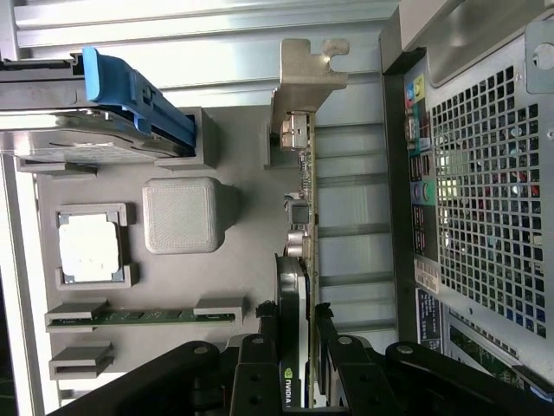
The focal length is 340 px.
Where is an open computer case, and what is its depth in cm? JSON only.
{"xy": [486, 174], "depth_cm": 16.4}
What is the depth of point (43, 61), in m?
0.12
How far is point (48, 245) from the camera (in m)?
0.27
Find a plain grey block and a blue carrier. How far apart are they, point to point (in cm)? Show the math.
Plain grey block: at (181, 216), depth ≈ 12.7 cm
Blue carrier: at (139, 92), depth ≈ 13.2 cm
Offset across the image ≈ 5.1 cm
Depth offset = 13.2 - 12.7 = 0.5 cm
Straight-line distance = √(offset across the image² + depth offset²) = √(5.1² + 0.5²) = 5.1 cm
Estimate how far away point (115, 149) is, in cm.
17.5
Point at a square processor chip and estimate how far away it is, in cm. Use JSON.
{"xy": [90, 247], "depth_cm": 25.2}
